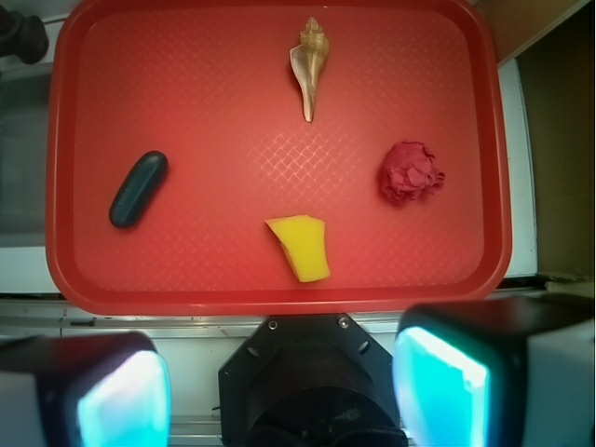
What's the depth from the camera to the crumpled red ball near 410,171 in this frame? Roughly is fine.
That's 25 cm.
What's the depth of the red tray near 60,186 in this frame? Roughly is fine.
That's 27 cm.
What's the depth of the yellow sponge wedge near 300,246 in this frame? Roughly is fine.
That's 25 cm.
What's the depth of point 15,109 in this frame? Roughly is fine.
That's 30 cm.
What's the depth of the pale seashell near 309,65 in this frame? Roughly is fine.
That's 27 cm.
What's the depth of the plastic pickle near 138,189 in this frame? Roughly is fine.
That's 26 cm.
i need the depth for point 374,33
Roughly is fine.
Approximately 29 cm.
